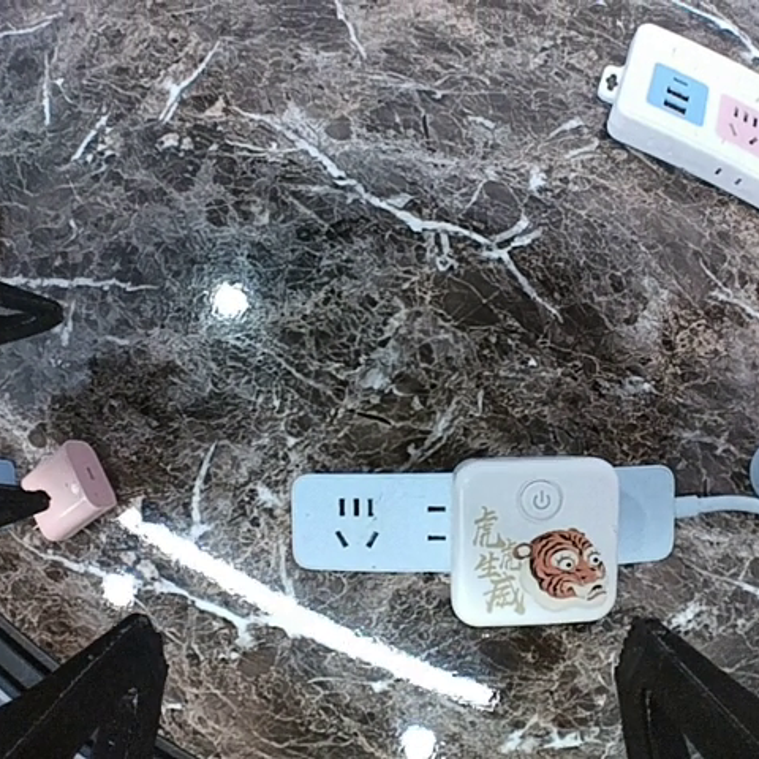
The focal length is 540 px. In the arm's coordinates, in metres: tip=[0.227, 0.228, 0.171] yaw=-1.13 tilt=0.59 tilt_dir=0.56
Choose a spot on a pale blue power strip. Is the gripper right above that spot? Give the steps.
Pale blue power strip: at (359, 522)
Spot straight below the gripper: (420, 543)
Error right in the picture ≈ -0.027 m
Error up in the picture ≈ 0.009 m
Picture right, in the arm's axes = (cos(yaw), sin(yaw)) = (cos(-1.13), sin(-1.13)) = (0.427, -0.904)
Picture up, in the arm's axes = (-sin(yaw), cos(yaw)) = (0.904, 0.427)
Move = error right × picture right + error up × picture up = -0.027 × (0.427, -0.904) + 0.009 × (0.904, 0.427) = (-0.003, 0.028) m
Target = tip + move = (0.227, 0.228) + (-0.003, 0.028) = (0.224, 0.256) m
Length of the move = √((-0.003)² + 0.028²) = 0.028 m
Lined up (within 0.02 m)? 0.028 ≥ 0.02, so no
